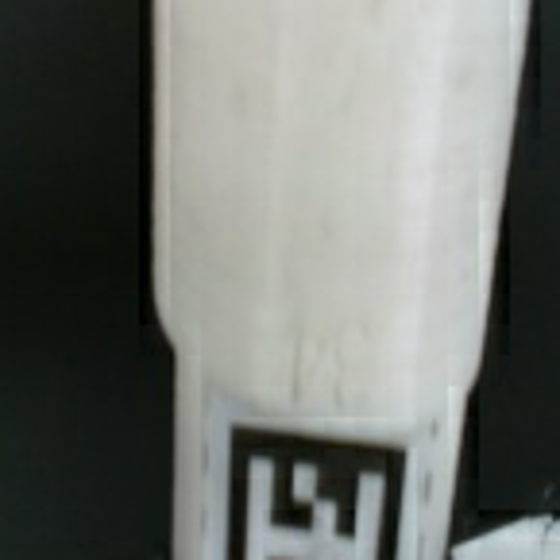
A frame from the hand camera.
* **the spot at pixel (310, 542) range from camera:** 2.7 in
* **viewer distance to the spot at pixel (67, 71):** 3.9 in
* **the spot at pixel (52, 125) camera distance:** 3.9 in
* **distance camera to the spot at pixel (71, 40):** 3.8 in
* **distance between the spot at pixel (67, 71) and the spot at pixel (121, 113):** 0.4 in
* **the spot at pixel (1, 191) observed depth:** 3.9 in
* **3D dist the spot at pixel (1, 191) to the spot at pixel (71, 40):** 0.7 in
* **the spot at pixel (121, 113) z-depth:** 3.9 in
